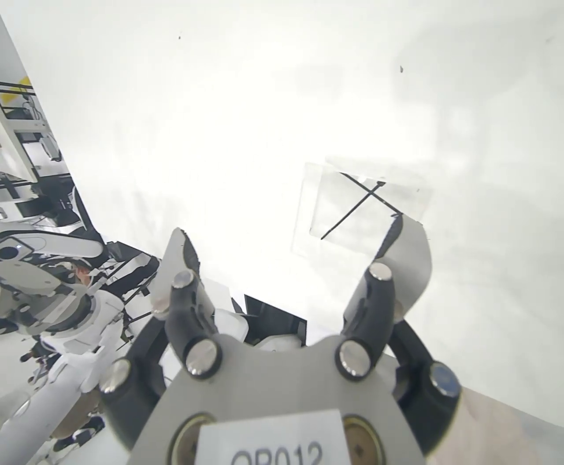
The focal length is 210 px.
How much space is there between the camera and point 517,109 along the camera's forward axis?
4.73 inches

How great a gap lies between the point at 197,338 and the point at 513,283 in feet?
0.726

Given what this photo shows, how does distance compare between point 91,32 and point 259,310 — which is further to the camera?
point 259,310

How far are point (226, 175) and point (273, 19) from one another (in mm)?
162

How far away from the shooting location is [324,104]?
175 mm

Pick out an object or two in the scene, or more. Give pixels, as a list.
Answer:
- clear sheet (327, 193)

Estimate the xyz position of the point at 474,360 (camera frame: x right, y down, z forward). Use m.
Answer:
(0.179, 0.132, 0.188)

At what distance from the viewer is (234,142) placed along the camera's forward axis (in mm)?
240

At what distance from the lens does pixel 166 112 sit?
0.276 m

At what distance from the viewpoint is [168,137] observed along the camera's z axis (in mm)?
294

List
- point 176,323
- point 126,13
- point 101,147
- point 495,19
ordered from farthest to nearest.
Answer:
point 101,147, point 126,13, point 495,19, point 176,323

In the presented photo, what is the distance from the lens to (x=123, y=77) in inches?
11.39

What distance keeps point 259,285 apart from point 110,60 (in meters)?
0.405

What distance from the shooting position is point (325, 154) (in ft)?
0.624

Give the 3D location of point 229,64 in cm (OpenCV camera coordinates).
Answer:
(-5.9, -16.5, 20.5)

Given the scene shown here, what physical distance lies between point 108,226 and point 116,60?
1.422 feet

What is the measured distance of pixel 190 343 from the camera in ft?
0.206

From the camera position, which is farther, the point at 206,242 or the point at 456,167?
the point at 206,242
